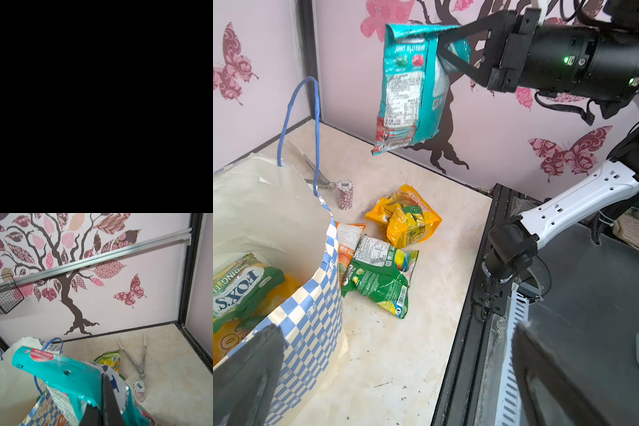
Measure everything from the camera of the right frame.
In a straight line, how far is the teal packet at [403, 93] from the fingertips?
Approximately 26.9 cm.
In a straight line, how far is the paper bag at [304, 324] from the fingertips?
Approximately 16.6 cm.
